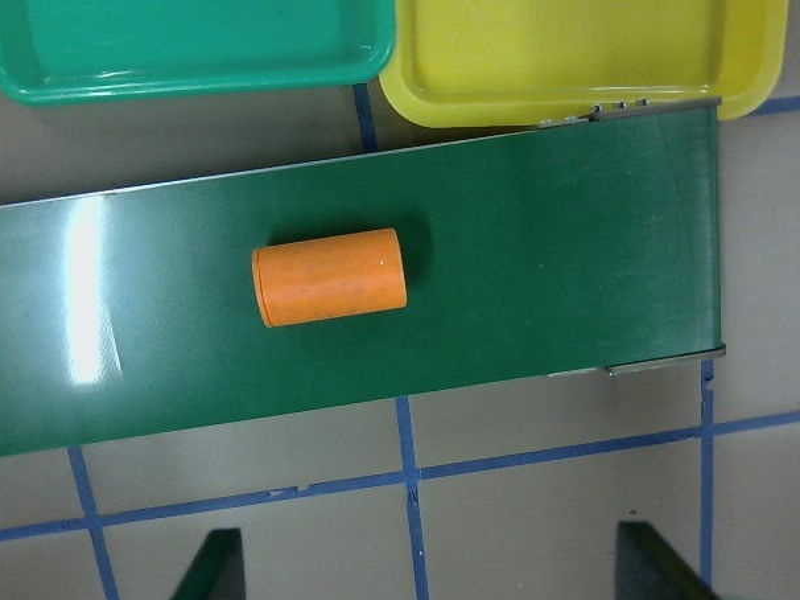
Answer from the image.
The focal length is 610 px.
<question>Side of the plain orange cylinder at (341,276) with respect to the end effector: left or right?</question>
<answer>left</answer>
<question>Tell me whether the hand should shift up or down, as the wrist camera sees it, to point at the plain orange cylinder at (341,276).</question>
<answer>up</answer>
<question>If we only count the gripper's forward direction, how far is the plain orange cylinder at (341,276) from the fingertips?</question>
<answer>approximately 176 mm</answer>
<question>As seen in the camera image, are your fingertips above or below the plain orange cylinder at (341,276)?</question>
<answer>below</answer>
